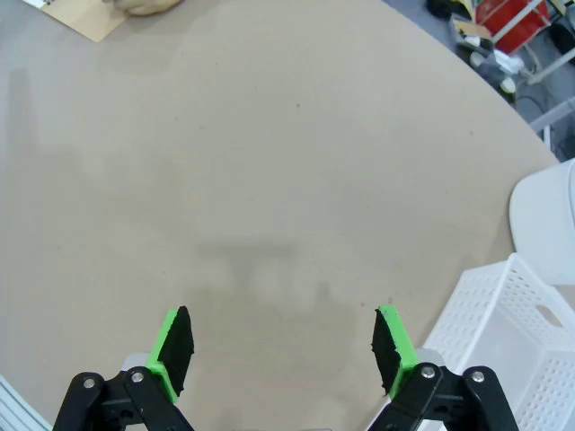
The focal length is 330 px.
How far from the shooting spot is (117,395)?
0.082 m

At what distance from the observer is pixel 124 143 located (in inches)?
10.15

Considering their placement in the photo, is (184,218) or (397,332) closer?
(397,332)

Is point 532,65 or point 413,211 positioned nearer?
point 413,211

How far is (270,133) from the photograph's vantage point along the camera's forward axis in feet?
0.915

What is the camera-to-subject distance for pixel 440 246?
11.35 inches

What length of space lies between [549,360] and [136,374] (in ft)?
1.420

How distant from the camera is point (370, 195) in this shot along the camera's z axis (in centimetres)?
28.4

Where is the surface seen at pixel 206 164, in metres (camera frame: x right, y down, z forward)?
(-0.069, -0.050, 0.266)

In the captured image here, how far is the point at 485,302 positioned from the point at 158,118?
315mm

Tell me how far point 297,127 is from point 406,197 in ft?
0.392

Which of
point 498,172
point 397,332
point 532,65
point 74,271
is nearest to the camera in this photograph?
point 397,332

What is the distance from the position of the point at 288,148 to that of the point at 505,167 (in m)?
0.256

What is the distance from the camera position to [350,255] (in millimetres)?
274

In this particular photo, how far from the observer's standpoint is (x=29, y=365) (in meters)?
0.214

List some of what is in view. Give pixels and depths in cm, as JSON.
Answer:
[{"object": "notebook", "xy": [77, 18], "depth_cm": 26.6}]

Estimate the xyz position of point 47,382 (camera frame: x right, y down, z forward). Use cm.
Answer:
(-22.2, 14.5, 21.5)

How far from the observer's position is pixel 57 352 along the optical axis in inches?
8.74
